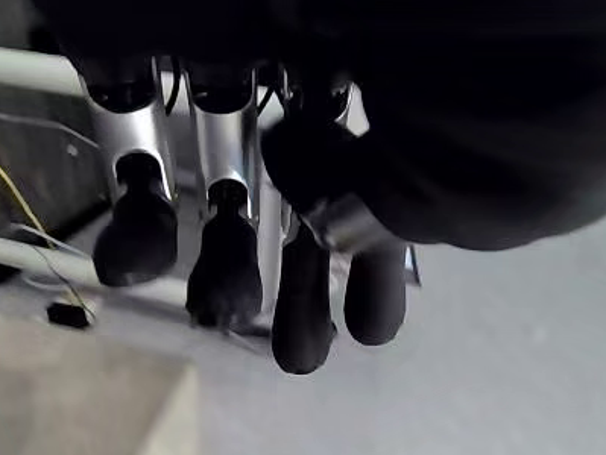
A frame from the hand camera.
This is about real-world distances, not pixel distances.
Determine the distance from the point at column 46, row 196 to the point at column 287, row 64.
Close to 125.3cm.
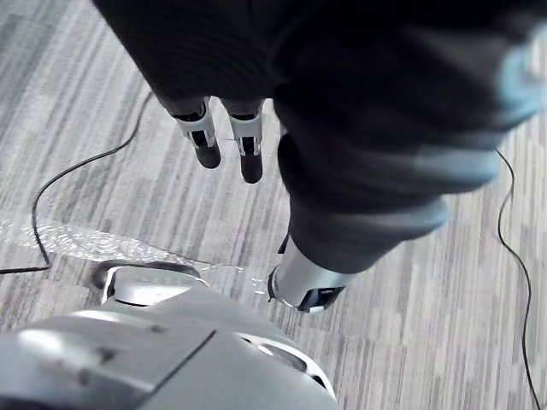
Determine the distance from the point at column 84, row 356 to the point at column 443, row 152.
Close to 14.0cm.
